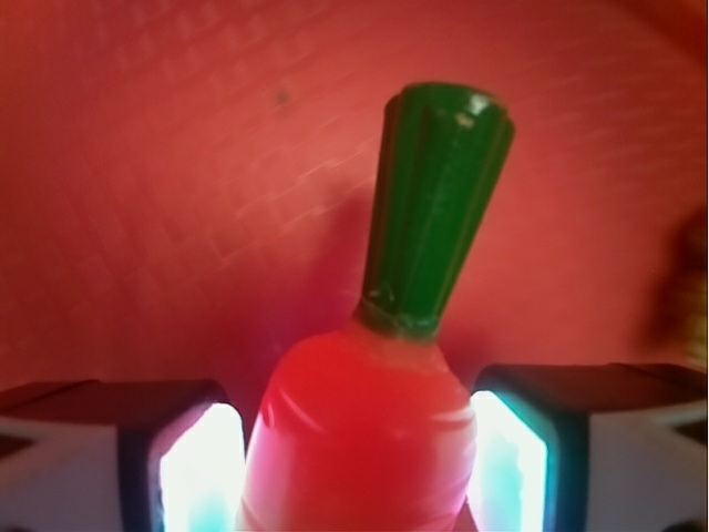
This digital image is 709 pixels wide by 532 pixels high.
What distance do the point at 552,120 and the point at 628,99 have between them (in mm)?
27

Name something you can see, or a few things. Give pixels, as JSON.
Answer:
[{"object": "dark green stem cap", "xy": [438, 211]}, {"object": "carrot", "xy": [360, 422]}]

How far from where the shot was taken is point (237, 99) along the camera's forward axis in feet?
0.278

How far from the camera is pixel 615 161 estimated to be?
0.095 meters

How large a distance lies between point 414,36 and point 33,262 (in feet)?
0.353

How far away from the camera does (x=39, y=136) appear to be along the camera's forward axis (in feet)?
0.265

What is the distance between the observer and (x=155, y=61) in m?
0.082

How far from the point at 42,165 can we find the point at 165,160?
0.030 metres

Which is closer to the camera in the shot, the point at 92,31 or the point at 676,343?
the point at 92,31

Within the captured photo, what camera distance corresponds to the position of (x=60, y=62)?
8.0 centimetres

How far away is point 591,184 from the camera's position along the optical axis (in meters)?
0.094

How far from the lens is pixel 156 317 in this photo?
86 mm

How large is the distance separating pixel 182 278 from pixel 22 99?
5.9 centimetres

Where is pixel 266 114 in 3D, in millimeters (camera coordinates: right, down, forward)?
(-17, -37, 86)

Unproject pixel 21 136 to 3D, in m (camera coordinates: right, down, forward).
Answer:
(-0.076, -0.032, 0.080)

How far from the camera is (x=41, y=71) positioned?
79 millimetres
